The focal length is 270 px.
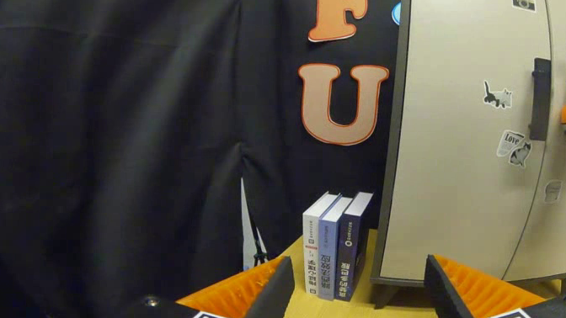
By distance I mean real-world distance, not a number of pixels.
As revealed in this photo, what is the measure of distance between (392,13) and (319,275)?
952mm

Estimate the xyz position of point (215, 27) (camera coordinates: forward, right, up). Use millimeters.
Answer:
(923, -302, 559)

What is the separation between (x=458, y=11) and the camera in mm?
309

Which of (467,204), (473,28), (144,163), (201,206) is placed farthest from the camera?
(201,206)

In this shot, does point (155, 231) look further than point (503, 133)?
Yes

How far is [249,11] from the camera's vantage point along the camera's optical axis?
3.321 ft

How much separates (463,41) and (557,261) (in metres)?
0.550

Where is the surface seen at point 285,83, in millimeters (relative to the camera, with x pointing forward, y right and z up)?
(1028, 3, 334)

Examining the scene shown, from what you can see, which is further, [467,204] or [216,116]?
[216,116]

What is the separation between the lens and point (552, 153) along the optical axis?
0.282 m

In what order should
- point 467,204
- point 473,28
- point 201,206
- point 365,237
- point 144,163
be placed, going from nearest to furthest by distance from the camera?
point 473,28 < point 467,204 < point 365,237 < point 144,163 < point 201,206

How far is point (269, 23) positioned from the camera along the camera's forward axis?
100.4 centimetres

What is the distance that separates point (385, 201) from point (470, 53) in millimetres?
324

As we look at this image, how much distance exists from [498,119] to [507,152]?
0.067 m

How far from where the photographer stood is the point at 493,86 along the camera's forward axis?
1.031ft

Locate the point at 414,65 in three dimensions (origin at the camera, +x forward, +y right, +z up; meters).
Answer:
(0.364, 0.204, 0.169)

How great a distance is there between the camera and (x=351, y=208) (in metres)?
0.554

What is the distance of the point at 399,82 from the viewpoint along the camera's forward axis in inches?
15.00

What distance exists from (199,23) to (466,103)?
918 mm

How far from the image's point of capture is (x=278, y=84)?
105.3 cm

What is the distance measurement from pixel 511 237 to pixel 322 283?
0.433 metres

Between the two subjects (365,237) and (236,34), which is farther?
(236,34)

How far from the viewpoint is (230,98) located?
3.523ft
